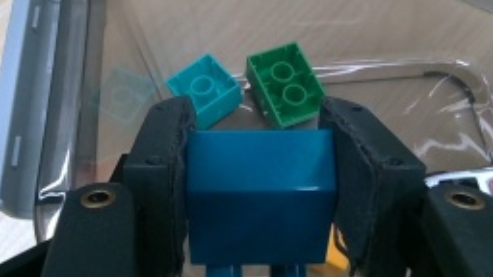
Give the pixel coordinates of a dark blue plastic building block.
(x=260, y=193)
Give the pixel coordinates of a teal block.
(x=207, y=87)
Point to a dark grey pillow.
No dark grey pillow in view.
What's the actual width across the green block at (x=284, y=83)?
1.4 inches.
